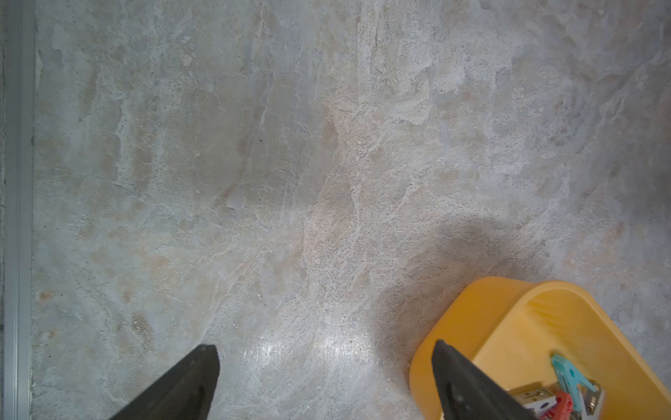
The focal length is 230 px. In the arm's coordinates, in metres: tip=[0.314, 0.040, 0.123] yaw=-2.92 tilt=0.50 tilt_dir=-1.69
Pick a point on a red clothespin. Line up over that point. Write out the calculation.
Red clothespin: at (564, 404)
Spot straight below the gripper: (305, 280)
Error right in the image ≈ 0.254 m
Error up in the image ≈ -0.123 m
Image right, in the arm's axes = (cos(yaw), sin(yaw)) = (cos(-2.92), sin(-2.92)) = (-0.976, -0.220)
Image up, in the arm's axes = (-sin(yaw), cos(yaw)) = (0.220, -0.976)
Move = error right * image right + error up * image up = 0.254 * (-0.976, -0.220) + (-0.123) * (0.220, -0.976) = (-0.275, 0.064) m
Target = tip + move = (0.314, 0.040) + (-0.275, 0.064) = (0.039, 0.104) m
Length of the move = sqrt((-0.275)^2 + 0.064^2) = 0.282 m
Already lined up (within 0.02 m)? 0.282 >= 0.02, so no
